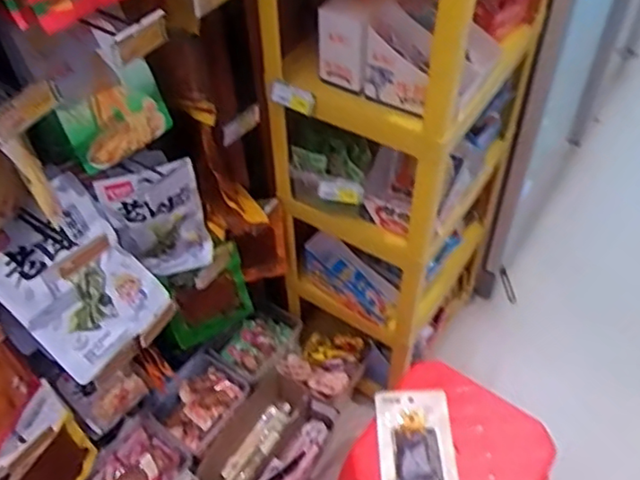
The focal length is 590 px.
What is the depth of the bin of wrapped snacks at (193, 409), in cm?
138.6
